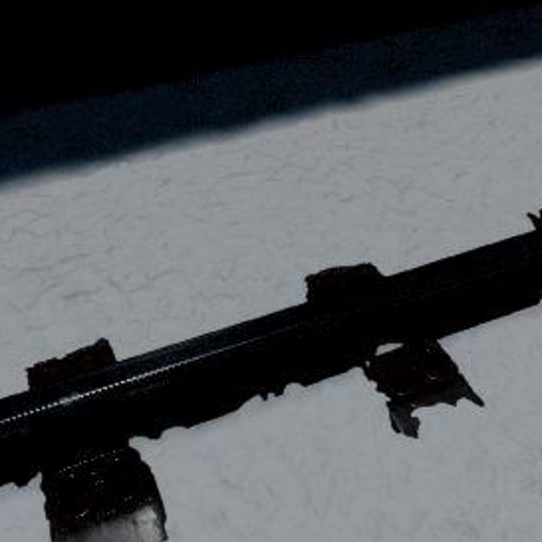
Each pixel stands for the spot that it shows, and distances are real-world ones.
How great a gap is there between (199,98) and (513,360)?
176cm

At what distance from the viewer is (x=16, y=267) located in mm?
1993

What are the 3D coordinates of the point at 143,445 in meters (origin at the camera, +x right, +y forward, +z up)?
(-0.31, 1.57, -0.41)

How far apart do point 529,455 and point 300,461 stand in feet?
1.75

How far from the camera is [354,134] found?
2667mm

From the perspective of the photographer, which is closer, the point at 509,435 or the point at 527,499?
the point at 527,499

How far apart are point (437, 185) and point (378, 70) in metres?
1.03

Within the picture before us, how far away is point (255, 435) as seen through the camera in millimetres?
1634

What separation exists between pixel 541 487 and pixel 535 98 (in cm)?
192

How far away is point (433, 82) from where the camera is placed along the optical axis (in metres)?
3.08

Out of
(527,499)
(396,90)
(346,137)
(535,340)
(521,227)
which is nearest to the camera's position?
(527,499)

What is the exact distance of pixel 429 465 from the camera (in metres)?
1.63

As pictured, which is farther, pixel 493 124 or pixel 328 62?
pixel 328 62

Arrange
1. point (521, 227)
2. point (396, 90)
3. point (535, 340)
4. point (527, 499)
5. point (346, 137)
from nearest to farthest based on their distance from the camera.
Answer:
point (527, 499)
point (535, 340)
point (521, 227)
point (346, 137)
point (396, 90)

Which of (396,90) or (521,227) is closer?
(521,227)

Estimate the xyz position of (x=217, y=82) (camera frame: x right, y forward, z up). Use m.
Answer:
(-0.26, 3.00, 0.93)

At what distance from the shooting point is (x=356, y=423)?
5.56 feet

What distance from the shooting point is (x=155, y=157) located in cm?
256

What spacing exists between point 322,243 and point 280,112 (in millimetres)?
991

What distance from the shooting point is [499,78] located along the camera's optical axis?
3.13 m

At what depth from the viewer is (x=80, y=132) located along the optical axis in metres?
2.65

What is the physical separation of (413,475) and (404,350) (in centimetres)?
33

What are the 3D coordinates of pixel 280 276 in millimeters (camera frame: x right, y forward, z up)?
(21, 1993, -4)
